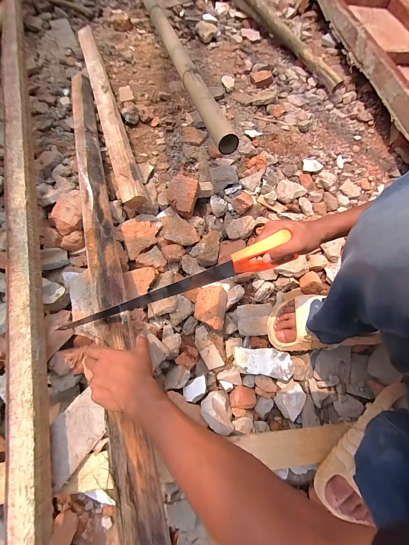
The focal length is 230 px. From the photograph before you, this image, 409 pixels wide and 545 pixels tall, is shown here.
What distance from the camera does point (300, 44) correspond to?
107.8 cm

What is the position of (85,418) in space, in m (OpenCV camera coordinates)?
(-0.226, 0.277, 0.443)

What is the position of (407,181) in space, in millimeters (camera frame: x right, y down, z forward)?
(166, -75, 189)

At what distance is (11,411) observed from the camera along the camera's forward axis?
1.259 feet

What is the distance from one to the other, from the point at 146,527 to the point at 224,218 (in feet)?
2.066

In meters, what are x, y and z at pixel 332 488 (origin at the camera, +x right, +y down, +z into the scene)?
(0.224, 0.378, 0.410)

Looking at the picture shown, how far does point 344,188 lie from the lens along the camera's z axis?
29.21 inches

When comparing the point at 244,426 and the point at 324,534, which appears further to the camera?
the point at 244,426

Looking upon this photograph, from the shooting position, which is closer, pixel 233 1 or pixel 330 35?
pixel 330 35

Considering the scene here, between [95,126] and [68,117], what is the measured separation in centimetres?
16.2

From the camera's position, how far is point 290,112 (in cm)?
87.1

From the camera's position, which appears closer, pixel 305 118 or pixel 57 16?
pixel 305 118

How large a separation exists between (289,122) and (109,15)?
3.354 ft

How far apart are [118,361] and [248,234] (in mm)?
462

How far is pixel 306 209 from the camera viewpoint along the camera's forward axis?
27.10 inches

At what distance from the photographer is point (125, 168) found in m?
0.623

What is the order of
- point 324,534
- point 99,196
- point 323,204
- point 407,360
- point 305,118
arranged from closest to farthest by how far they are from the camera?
point 324,534
point 407,360
point 99,196
point 323,204
point 305,118

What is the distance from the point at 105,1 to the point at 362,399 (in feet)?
6.472

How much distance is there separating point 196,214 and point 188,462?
57.6 centimetres

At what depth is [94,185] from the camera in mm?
600

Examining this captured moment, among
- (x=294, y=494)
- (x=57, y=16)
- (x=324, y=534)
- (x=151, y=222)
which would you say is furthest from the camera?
(x=57, y=16)

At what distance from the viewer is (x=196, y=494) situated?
23.2 centimetres

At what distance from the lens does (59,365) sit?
1.625 feet
